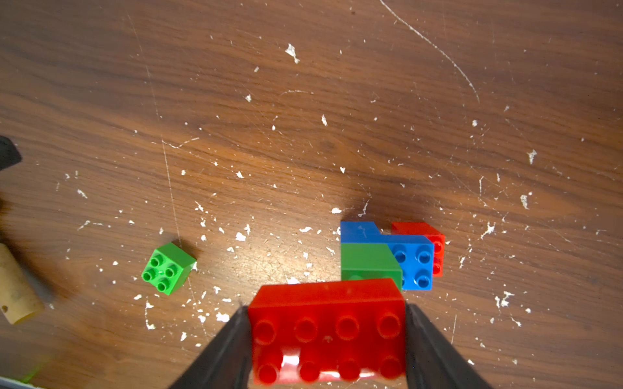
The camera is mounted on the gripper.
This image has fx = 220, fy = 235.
What's the lateral misalignment of the green block at (169, 265) relative to the jaws? -> left: 14.4 centimetres
Would you say the blue brick at (412, 249) is left or right of the gripper? -> right
Would the blue brick at (412, 249) remain out ahead of the end effector after it moves 3.5 centimetres forward? -> yes
Estimate how much forward motion is left before the fingertips draw level with the green block at (169, 265). -> 9.2 centimetres
